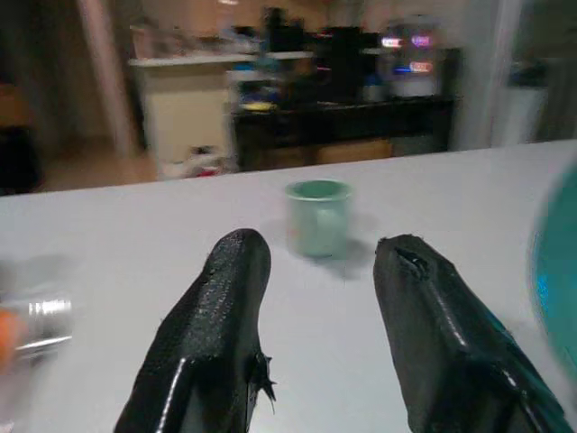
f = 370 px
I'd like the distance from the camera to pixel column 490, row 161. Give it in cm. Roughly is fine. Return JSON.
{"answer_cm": 87}
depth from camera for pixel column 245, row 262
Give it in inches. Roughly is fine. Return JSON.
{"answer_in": 3}
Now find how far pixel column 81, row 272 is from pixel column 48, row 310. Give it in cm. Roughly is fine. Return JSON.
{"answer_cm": 8}
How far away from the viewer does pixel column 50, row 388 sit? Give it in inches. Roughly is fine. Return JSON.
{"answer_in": 11}
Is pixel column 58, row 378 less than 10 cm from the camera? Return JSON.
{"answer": false}
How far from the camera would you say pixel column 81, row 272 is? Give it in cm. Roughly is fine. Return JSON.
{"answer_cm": 45}
